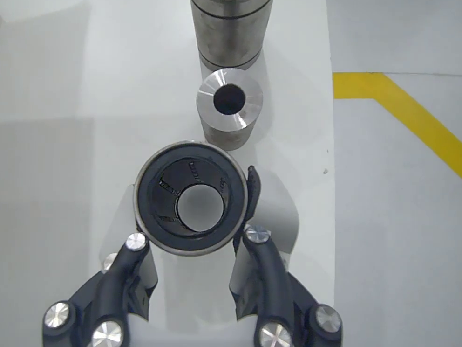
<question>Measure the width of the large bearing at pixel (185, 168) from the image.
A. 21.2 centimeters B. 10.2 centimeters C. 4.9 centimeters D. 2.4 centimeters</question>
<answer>C.</answer>
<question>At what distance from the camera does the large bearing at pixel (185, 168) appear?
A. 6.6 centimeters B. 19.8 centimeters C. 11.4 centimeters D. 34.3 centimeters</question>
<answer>C.</answer>
